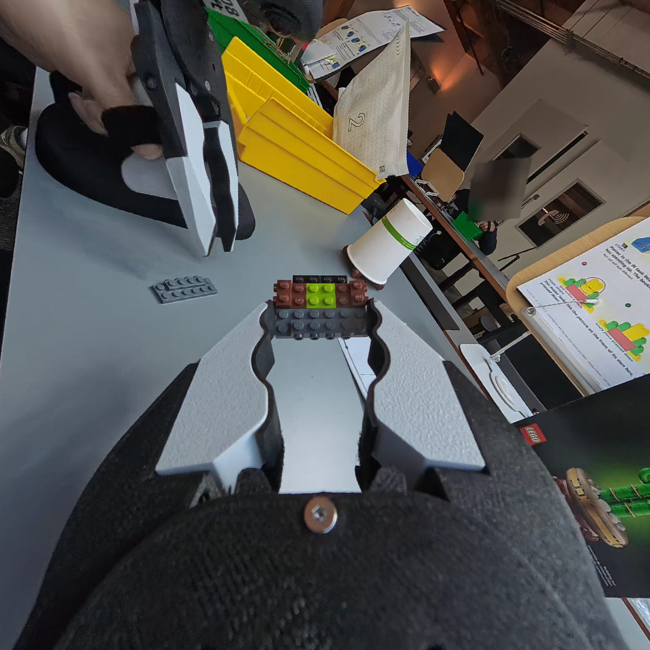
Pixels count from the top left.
Taking point 43,319 as the reference, how far behind it is point 48,220 in depth? 3.4 cm
Check if point 535,412 is closer to camera than point 591,32. Yes or no? yes
depth of point 44,204 19.3 cm
